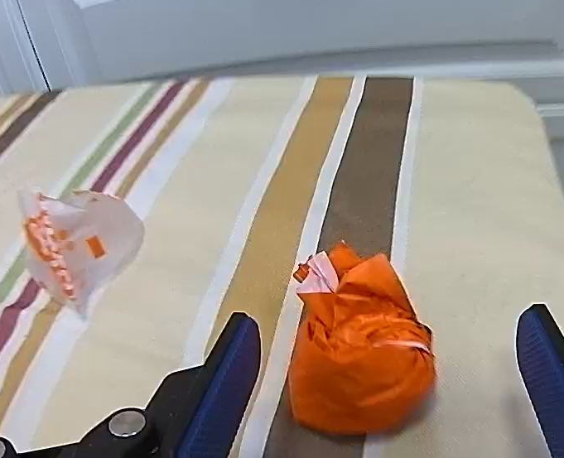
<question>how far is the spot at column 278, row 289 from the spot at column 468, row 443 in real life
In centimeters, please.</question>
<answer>Just about 9.1 centimeters.</answer>
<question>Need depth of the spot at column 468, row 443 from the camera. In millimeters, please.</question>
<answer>Roughly 134 millimeters from the viewpoint.</answer>
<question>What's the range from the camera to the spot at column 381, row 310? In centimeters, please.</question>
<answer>That's 13.8 centimeters.</answer>
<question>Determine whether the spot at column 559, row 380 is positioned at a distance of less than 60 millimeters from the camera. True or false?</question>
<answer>False</answer>
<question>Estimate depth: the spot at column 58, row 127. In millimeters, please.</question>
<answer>345 millimeters, roughly.</answer>
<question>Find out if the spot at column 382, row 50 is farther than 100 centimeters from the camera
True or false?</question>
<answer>False</answer>
